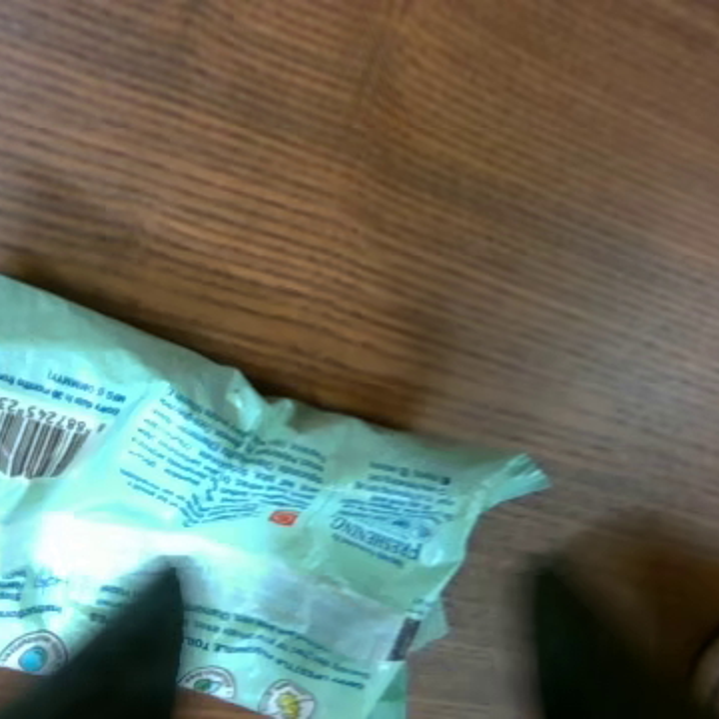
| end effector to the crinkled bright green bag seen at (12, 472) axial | 1.0 centimeters |
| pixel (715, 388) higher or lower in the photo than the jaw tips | higher |
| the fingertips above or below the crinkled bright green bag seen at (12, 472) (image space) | below |
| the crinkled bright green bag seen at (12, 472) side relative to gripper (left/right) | left |
